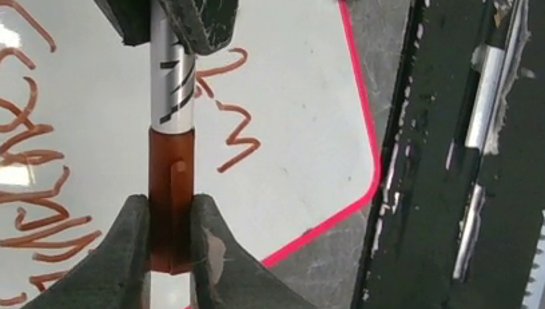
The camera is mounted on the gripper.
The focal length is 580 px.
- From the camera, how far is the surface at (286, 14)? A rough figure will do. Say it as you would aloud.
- Thirty-four centimetres
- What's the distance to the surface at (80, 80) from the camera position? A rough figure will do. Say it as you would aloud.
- Twenty-five centimetres
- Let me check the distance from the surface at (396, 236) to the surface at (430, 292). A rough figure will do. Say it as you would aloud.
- Five centimetres
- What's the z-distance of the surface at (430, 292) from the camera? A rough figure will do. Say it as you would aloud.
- Forty-five centimetres
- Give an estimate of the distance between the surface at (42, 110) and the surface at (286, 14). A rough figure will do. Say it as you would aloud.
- Sixteen centimetres
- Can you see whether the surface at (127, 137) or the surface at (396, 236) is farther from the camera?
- The surface at (396, 236)
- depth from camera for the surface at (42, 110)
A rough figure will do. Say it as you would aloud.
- Twenty-four centimetres
